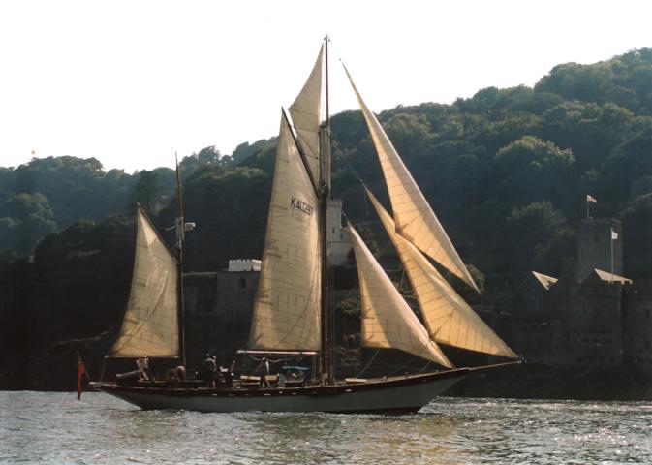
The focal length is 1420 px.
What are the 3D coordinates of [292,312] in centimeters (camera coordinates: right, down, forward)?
(-167, 393, 6975)

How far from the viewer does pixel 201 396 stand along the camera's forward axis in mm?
71188

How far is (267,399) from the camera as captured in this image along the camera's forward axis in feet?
227

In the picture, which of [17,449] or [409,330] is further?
[409,330]

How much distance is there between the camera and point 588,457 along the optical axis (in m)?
51.3

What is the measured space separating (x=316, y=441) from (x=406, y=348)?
12.9m

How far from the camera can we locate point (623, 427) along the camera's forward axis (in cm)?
6469

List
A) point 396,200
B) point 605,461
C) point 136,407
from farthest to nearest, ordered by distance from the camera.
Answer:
point 136,407 > point 396,200 > point 605,461

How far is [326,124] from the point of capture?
70.1m

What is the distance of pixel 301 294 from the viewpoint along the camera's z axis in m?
70.1

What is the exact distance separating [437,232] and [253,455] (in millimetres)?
18484

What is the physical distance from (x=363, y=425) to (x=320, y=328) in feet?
32.7

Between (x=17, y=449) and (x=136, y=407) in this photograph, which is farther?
(x=136, y=407)

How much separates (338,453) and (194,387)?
22.9 metres

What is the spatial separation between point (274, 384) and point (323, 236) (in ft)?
25.4

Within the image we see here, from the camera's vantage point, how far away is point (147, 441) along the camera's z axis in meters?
56.1

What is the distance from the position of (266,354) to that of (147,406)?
7.53 metres

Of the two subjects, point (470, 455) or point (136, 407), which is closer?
point (470, 455)

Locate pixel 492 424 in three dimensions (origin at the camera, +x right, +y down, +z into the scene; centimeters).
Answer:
(760, 877, 6475)

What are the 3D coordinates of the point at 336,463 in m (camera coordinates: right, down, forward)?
(0.36, 7.80, 47.94)

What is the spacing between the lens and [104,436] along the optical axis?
59.1 metres

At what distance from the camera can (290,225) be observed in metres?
69.8

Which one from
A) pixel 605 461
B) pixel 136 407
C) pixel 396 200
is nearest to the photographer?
pixel 605 461
